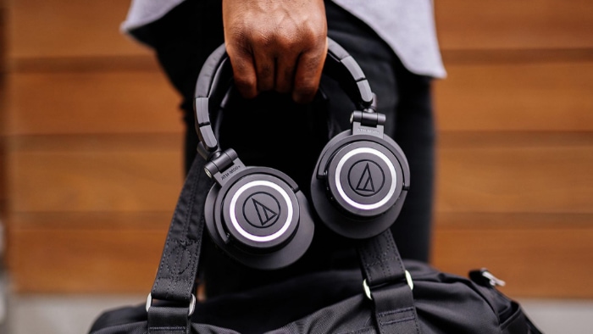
the surface at 401,133 z distance from camera: 869 mm.
the headphone at 277,199 observed depth: 652 mm.
distance from camera to the headphone ear cup at 259,219: 644 mm.
front-most of the silver buckle at 188,312, the surface at 291,158: The silver buckle at 188,312.
